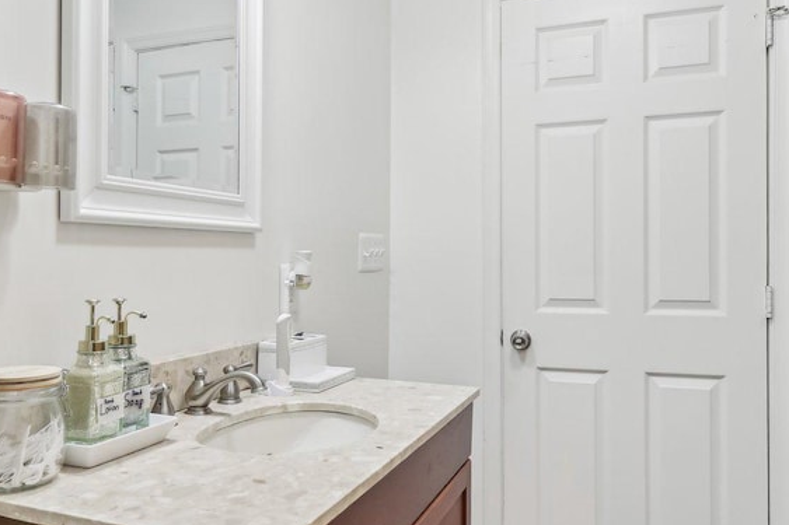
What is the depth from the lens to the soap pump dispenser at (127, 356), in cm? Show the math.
Opposite edges: (123, 299), (135, 429)
Actual size across the line of sight ≈ 20.0 cm
Size in the image = √((135 - 123)² + (429 - 299)²) = 131 px
Focal length ≈ 690 px
Distance from the camera = focal length × actual size / size in the image = 690 × 20.0 / 131 = 105.3 cm
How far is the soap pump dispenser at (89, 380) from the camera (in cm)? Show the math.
Opposite edges: (92, 300), (92, 443)
Actual size across the line of sight ≈ 20.2 cm
Size in the image = 443 - 300 = 143 px
Distance from the camera = focal length × actual size / size in the image = 690 × 20.2 / 143 = 97.5 cm
